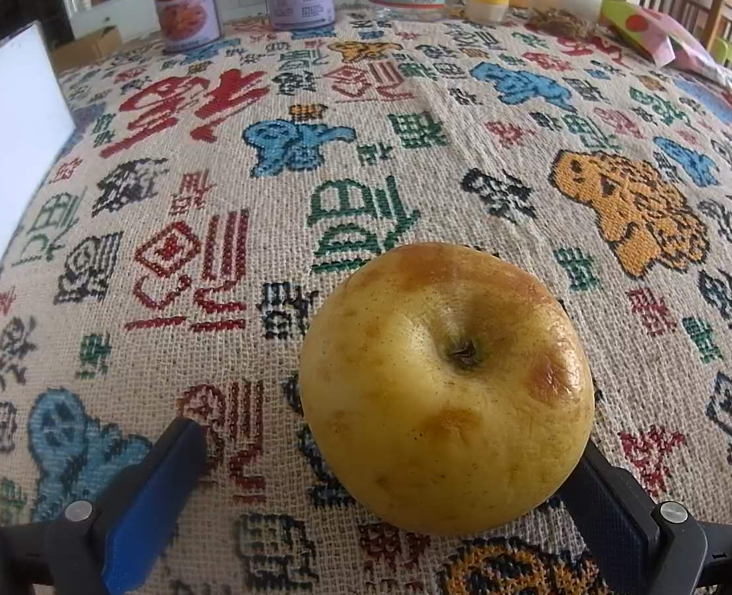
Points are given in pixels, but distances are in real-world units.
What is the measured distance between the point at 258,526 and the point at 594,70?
403 mm

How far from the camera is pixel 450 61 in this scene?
267mm

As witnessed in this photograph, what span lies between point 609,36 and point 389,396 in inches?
21.76

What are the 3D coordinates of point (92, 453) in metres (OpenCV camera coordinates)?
(-0.090, 0.050, 0.105)

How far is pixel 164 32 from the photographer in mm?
305

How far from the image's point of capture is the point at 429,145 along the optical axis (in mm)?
195

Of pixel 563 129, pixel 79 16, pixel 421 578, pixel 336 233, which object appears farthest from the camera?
pixel 79 16

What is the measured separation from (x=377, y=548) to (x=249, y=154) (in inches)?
7.20

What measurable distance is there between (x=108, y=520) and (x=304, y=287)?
9.9 centimetres

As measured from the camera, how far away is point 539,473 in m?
0.066

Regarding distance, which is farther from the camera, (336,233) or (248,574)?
(336,233)

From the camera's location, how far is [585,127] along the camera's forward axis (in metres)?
0.215

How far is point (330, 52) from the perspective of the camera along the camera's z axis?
0.282 metres

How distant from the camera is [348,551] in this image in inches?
3.60

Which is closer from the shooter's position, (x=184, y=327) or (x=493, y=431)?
(x=493, y=431)

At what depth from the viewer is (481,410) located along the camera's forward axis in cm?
6.7

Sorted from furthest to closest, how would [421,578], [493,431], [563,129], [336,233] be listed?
[563,129]
[336,233]
[421,578]
[493,431]

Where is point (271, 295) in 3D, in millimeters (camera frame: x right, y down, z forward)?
(-33, -1, 141)

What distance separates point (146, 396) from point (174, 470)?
41 millimetres

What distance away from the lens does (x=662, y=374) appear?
4.59 inches

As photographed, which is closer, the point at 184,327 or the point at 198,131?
the point at 184,327

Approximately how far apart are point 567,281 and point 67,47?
9.390 feet

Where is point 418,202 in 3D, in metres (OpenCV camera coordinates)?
(0.022, -0.040, 0.169)
